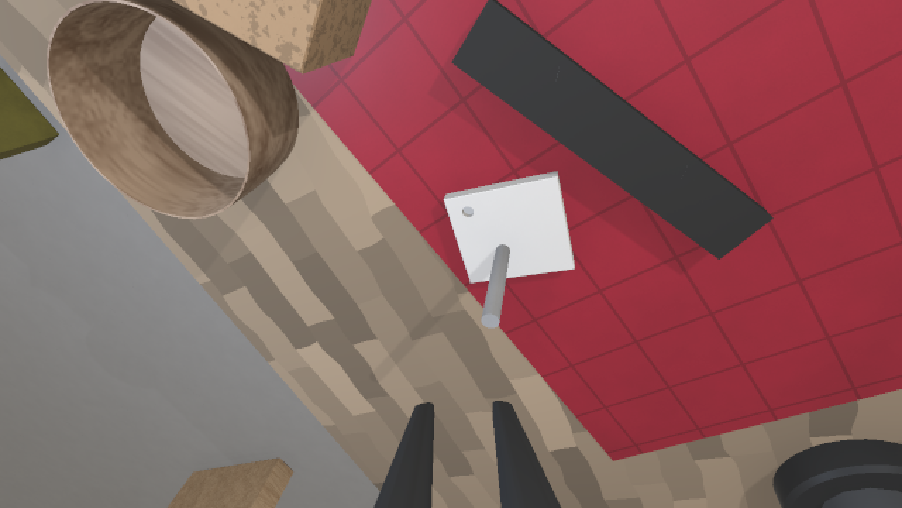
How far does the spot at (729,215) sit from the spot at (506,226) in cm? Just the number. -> 11
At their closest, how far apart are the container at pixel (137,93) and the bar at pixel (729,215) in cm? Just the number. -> 9
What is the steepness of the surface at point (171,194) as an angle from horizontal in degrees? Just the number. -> 89
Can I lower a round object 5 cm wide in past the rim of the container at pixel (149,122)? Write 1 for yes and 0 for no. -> 1
